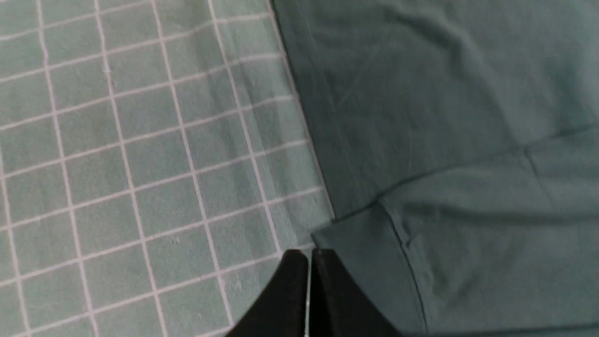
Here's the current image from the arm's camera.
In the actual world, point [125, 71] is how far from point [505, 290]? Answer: 330 millimeters
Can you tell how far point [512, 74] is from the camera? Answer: 329 millimeters
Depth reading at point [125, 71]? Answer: 338 millimeters
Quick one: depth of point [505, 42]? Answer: 335 millimeters
